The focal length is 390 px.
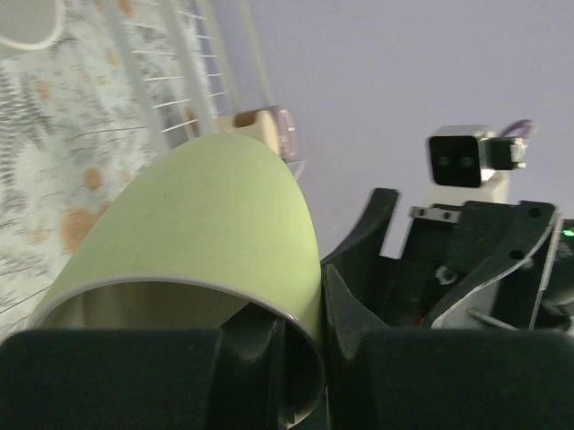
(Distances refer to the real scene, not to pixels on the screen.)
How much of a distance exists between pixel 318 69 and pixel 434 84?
0.686 ft

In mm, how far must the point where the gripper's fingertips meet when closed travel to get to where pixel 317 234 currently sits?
624

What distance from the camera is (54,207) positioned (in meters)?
0.317

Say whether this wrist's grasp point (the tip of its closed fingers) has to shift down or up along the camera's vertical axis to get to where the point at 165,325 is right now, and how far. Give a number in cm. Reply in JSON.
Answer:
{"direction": "down", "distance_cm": 2.0}

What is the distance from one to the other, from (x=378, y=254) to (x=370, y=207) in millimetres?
38

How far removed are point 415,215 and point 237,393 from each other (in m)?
0.266

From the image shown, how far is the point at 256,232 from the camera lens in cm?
10.5

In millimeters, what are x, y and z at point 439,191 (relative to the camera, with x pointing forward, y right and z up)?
(291, 119, 18)

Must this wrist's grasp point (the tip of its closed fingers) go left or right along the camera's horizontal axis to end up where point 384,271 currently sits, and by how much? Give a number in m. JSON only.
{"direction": "right", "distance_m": 0.063}

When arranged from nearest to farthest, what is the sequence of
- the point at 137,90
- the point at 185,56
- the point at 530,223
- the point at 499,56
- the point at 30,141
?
the point at 530,223 → the point at 30,141 → the point at 185,56 → the point at 137,90 → the point at 499,56

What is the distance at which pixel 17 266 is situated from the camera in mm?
277

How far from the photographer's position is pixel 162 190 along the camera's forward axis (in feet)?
0.363

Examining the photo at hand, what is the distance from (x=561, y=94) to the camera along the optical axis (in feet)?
2.061

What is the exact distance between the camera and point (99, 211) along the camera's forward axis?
36.4 cm

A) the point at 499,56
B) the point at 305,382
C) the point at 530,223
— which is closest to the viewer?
the point at 305,382

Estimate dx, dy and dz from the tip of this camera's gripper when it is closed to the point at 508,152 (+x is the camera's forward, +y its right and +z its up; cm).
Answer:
(10.7, 14.5, 6.4)

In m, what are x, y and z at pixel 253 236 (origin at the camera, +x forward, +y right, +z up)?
(0.103, -0.009, -0.006)

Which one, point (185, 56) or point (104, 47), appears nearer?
point (185, 56)

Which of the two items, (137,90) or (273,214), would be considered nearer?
(273,214)

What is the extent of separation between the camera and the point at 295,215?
12.3cm

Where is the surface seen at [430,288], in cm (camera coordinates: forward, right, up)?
(25.6, 9.9, -5.0)

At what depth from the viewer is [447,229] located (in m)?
0.271

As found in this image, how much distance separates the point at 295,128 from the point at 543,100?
0.441 m

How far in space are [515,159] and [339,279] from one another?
0.676ft

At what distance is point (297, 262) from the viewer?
108mm

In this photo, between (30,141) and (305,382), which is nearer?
(305,382)

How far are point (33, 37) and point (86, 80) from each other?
164mm
